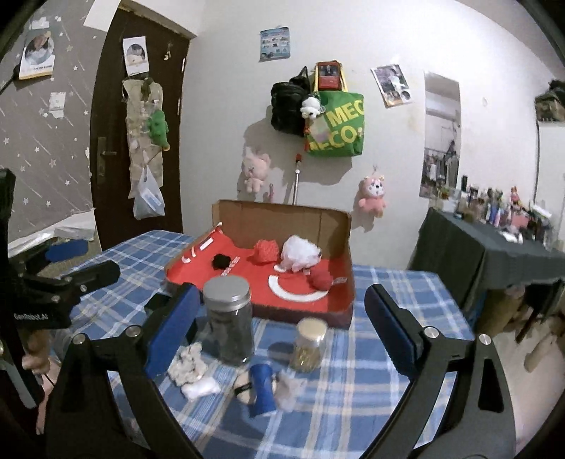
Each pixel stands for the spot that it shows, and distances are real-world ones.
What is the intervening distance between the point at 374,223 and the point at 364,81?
93.7 centimetres

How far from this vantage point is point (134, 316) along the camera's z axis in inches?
12.25

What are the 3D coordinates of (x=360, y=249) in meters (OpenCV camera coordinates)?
(0.547, 0.167, 1.428)

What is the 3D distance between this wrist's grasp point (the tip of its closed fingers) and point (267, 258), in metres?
0.394

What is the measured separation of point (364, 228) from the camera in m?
1.378

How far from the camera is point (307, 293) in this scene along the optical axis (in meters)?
0.431

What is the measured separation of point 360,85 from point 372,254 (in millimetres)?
1134

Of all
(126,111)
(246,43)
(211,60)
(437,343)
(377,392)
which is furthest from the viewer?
(211,60)

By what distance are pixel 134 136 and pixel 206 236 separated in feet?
3.266

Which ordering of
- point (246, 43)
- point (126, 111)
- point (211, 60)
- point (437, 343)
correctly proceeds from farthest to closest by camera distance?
point (211, 60)
point (246, 43)
point (126, 111)
point (437, 343)

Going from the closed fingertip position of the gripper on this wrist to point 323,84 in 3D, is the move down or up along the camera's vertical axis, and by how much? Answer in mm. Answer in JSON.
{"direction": "up", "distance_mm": 856}

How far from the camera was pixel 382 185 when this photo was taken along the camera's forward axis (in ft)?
3.942

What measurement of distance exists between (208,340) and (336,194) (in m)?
1.222

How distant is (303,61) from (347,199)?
0.970m

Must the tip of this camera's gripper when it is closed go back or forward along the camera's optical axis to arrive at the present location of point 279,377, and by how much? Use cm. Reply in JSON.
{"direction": "forward", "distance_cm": 10.0}

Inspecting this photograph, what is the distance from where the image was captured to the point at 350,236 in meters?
1.417

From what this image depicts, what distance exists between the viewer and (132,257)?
513mm

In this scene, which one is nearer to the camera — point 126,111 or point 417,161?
point 126,111

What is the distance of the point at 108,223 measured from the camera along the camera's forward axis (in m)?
0.963

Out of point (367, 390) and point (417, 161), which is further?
point (417, 161)

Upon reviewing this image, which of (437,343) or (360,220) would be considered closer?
(437,343)

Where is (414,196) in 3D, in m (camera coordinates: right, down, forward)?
(0.872, -0.186, 1.226)

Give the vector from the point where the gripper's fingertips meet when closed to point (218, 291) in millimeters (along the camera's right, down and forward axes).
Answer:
(-72, 40, 105)

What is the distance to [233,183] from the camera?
1.509m

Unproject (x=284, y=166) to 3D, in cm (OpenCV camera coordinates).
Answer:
(2.4, -38.4, 138.2)

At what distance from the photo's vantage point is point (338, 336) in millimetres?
319

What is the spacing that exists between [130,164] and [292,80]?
1.105 m
